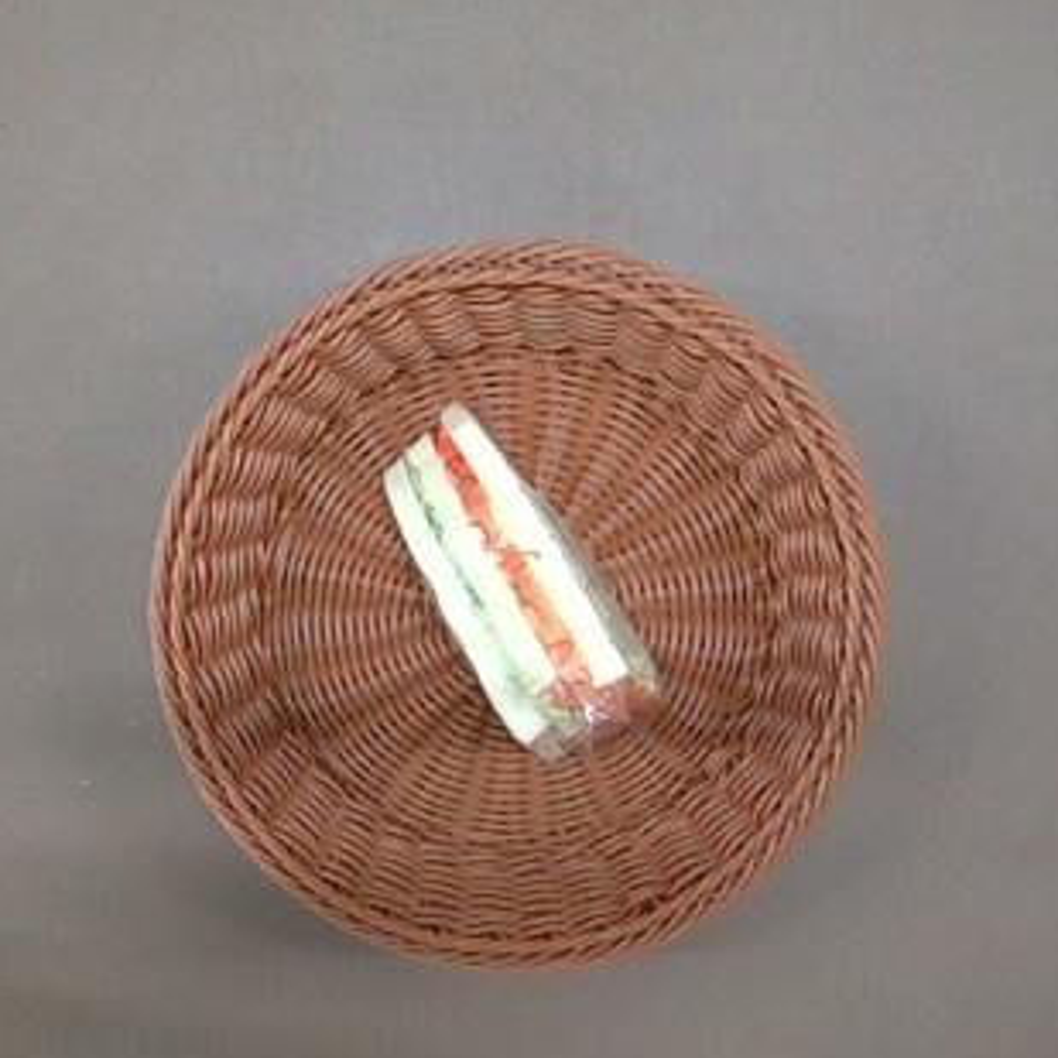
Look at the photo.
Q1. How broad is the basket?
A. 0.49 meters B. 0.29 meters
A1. B

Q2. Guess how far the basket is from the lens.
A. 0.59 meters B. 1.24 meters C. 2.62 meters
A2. A

